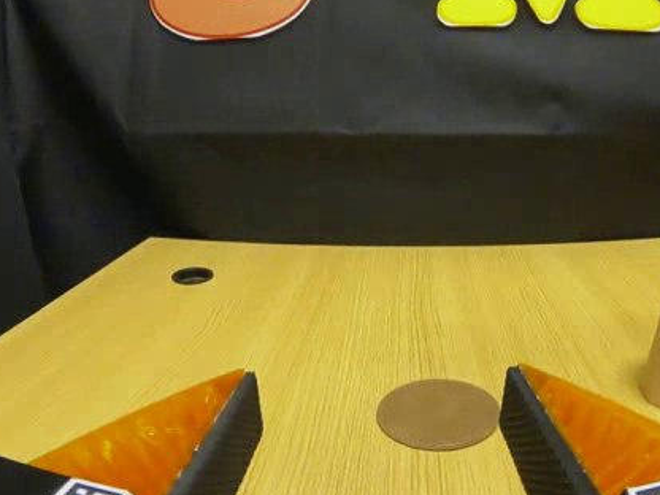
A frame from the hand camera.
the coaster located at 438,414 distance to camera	34.2 cm
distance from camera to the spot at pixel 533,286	53.7 cm
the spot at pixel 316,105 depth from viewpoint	63.8 cm
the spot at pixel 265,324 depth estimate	48.4 cm
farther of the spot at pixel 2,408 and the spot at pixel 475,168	the spot at pixel 475,168
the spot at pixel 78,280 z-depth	74.7 cm
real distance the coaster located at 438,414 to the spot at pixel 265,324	20.4 cm
